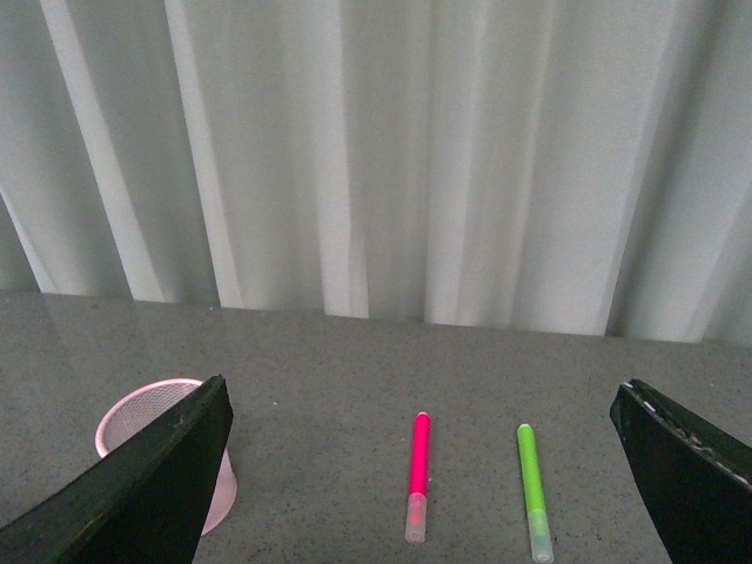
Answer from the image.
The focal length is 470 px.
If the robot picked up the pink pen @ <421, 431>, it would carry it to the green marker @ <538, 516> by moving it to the right in the frame.
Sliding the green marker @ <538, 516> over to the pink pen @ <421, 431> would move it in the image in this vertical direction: up.
